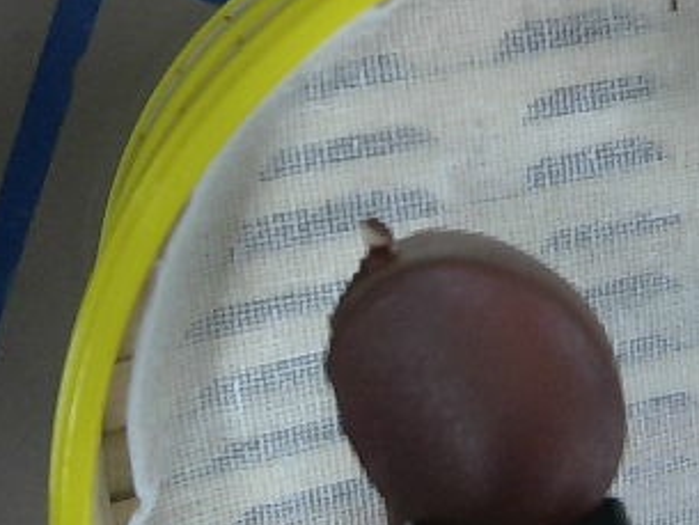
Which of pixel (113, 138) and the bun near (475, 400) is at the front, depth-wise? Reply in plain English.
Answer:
Out of pixel (113, 138) and the bun near (475, 400), closest to the camera is the bun near (475, 400).
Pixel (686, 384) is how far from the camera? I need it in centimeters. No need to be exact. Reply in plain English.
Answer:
Pixel (686, 384) has a depth from the camera of 23 centimeters.
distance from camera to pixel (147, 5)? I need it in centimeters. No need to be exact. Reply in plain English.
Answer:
From the lens, pixel (147, 5) is about 28 centimeters away.
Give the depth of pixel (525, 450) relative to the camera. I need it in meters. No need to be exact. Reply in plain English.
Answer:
Pixel (525, 450) sits 0.14 meters from the camera.
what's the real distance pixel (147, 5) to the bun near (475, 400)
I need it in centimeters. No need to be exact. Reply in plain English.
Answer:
A string stretched from pixel (147, 5) to the bun near (475, 400) would measure 17 centimeters.
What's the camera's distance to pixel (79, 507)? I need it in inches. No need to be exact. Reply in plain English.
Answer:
From the lens, pixel (79, 507) is about 7 inches away.
